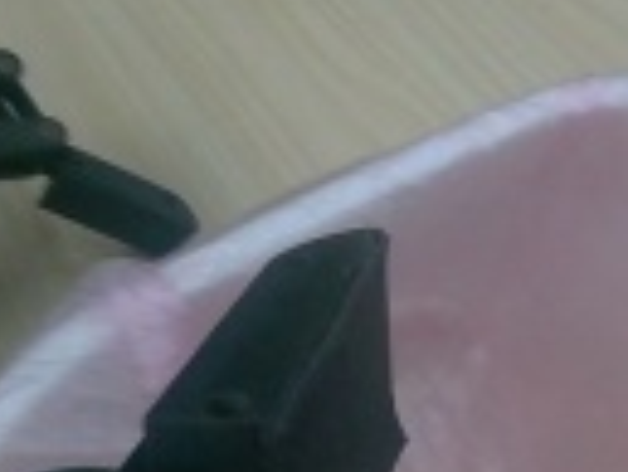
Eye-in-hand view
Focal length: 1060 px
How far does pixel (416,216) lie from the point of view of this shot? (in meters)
0.145 m
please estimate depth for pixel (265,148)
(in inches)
14.2 in
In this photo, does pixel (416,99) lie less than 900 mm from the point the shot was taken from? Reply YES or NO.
YES
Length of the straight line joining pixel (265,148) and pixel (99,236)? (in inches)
2.3 in
